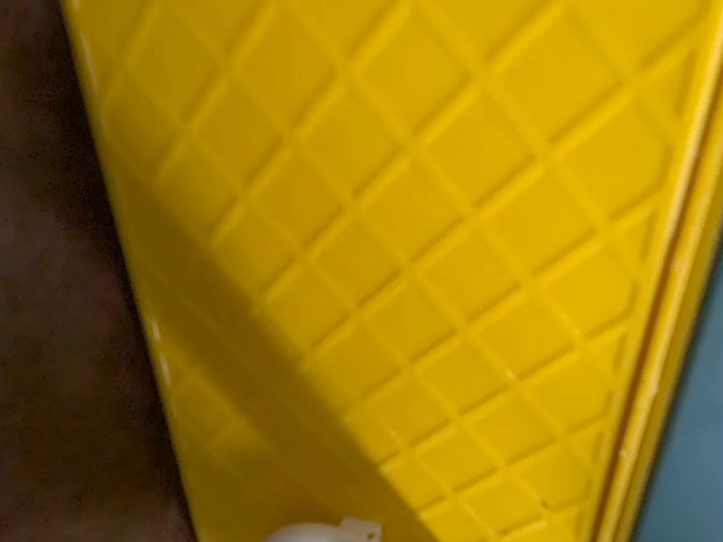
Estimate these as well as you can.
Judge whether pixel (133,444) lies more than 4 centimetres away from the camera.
yep

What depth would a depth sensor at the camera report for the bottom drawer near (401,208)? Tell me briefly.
Estimated at 6.2 centimetres.

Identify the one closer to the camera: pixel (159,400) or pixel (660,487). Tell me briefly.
Pixel (660,487).

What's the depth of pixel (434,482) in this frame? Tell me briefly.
Roughly 7.7 centimetres.

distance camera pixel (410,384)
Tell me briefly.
Depth: 7.1 centimetres.

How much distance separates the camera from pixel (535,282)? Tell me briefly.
About 6.1 centimetres.

